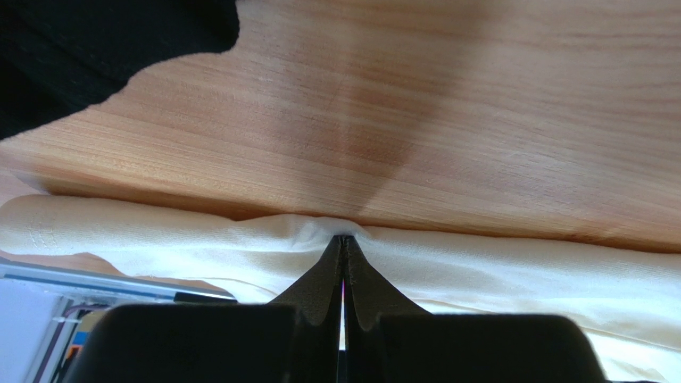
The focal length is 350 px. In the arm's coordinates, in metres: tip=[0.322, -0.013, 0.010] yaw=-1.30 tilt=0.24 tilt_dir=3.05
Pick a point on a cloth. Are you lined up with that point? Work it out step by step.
Cloth: at (611, 288)
Going straight down, the gripper lands at: (343, 235)
Offset right in the image ≈ 0.113 m
Offset up in the image ≈ -0.002 m
Image right, in the arm's axes = (cos(yaw), sin(yaw)) = (cos(-1.30), sin(-1.30)) = (0.267, -0.964)
Image up, in the arm's axes = (-sin(yaw), cos(yaw)) = (0.964, 0.267)
Move = offset right * image right + offset up * image up = 0.113 * (0.267, -0.964) + (-0.002) * (0.964, 0.267) = (0.028, -0.109) m
Goal = tip + move = (0.322, -0.013) + (0.028, -0.109) = (0.350, -0.122) m
Distance to move = sqrt(0.028^2 + (-0.109)^2) = 0.113 m
Lined up (within 0.02 m)? 0.113 >= 0.02, so no
